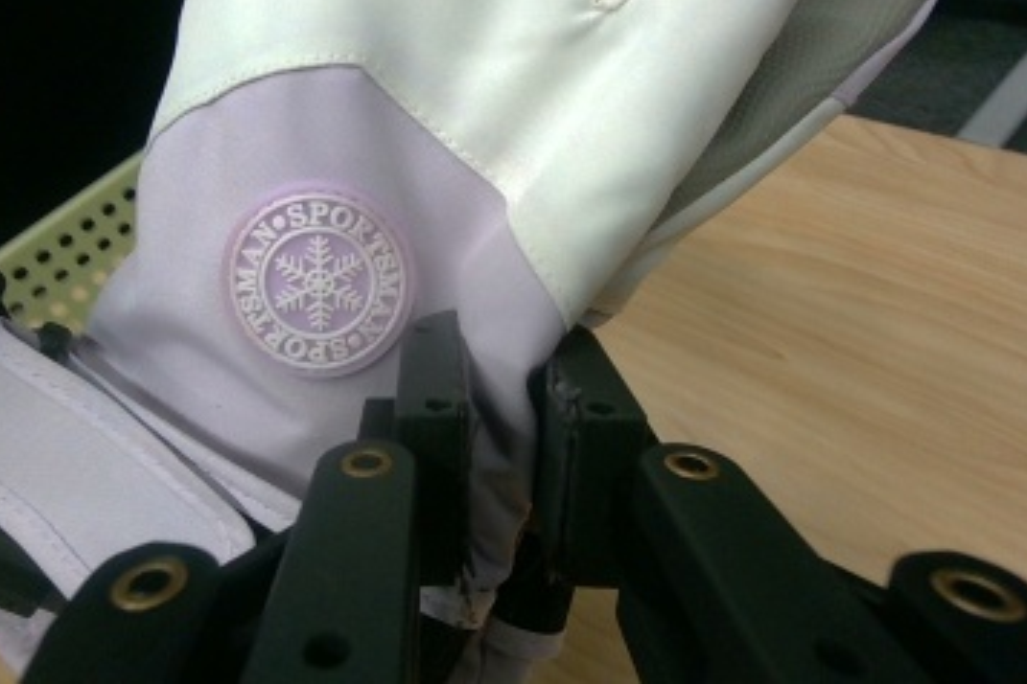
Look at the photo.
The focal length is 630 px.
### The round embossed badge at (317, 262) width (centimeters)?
Around 2.9 cm

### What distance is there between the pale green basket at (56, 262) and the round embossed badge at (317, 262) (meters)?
Around 0.333 m

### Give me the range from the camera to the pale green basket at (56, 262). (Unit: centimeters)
Around 36.0 cm

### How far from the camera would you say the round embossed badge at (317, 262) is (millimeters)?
Around 95 mm

